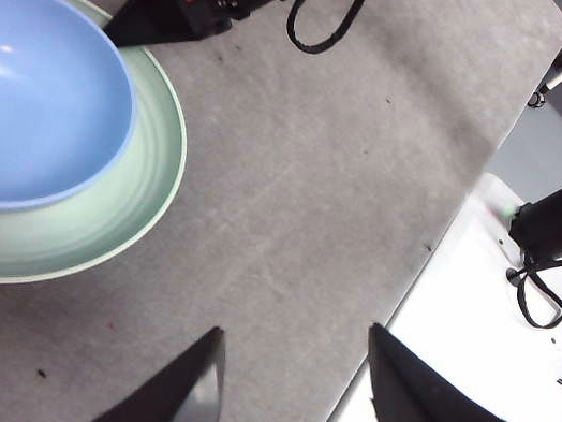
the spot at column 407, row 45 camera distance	22 in.
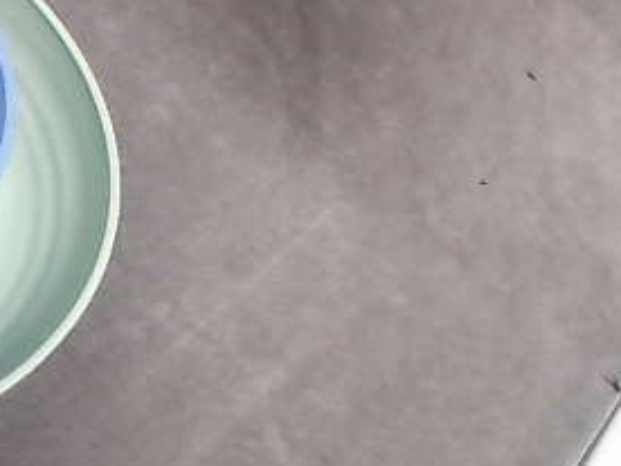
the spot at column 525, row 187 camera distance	19 in.
